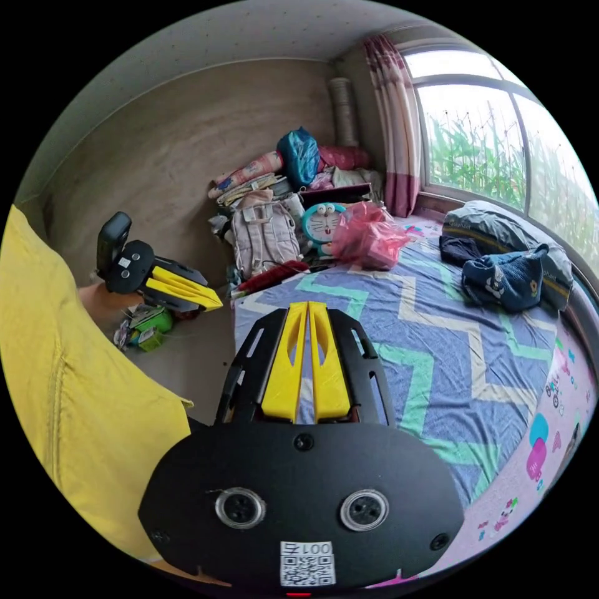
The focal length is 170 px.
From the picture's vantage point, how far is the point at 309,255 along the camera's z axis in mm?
1031

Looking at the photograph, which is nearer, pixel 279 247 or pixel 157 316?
pixel 279 247

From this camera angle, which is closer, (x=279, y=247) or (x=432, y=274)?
(x=432, y=274)

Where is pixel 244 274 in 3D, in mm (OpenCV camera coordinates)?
(-322, -182, 956)

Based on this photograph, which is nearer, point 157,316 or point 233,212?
point 233,212

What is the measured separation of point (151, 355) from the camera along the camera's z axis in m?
1.631

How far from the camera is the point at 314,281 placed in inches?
33.14

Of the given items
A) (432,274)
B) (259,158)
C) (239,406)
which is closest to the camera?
(239,406)

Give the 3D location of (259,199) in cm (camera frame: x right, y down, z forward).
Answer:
(-27.0, -67.7, 98.3)

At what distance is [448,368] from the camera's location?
0.338m

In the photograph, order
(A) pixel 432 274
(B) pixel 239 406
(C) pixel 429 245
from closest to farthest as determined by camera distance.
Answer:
(B) pixel 239 406, (A) pixel 432 274, (C) pixel 429 245

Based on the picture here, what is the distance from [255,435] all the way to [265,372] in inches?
1.20

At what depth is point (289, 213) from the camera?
98.9cm

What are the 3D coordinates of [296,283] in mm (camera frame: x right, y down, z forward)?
(-27, -112, 857)

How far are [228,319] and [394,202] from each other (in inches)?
81.19

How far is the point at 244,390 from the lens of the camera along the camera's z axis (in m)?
0.066

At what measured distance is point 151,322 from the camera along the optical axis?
165.2 cm

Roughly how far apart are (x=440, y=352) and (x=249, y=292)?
826mm

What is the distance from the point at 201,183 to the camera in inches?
53.05

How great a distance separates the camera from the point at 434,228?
3.519ft

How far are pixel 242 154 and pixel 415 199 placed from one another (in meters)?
1.751

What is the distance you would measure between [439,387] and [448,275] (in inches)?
20.50

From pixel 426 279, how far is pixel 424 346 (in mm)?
344
